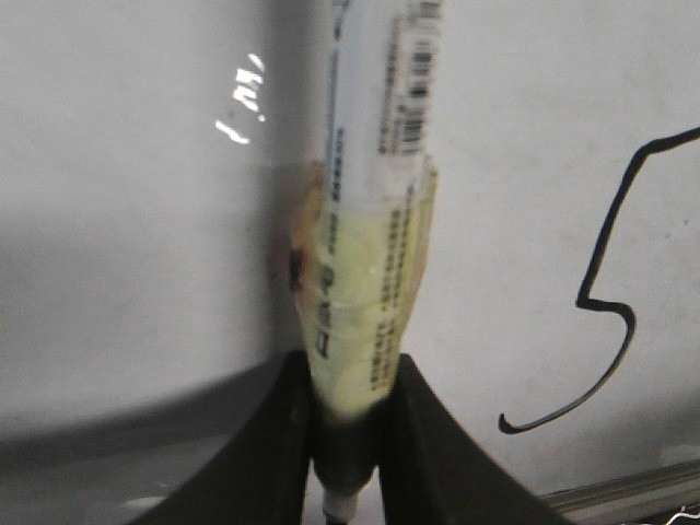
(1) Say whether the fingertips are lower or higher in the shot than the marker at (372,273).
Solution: lower
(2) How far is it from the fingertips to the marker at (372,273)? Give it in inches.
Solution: 1.7
